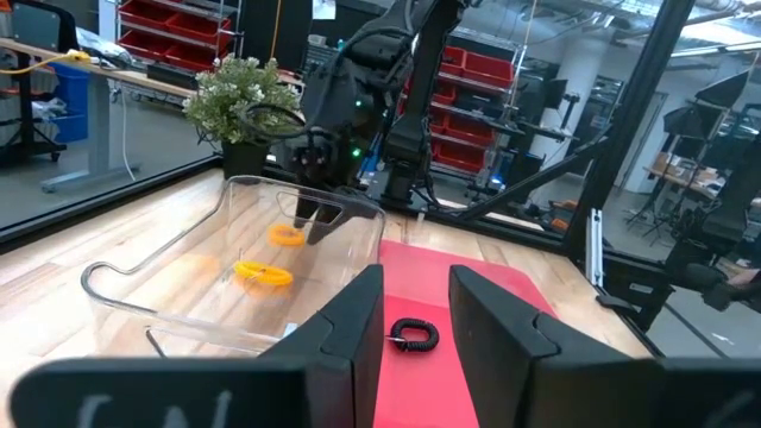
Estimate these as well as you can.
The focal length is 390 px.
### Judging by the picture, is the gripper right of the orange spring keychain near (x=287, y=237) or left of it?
right

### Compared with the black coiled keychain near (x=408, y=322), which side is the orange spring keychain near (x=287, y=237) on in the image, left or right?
left

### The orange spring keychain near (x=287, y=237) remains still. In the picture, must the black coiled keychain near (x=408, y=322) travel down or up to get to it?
up

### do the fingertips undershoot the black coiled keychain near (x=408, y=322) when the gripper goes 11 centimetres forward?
Yes

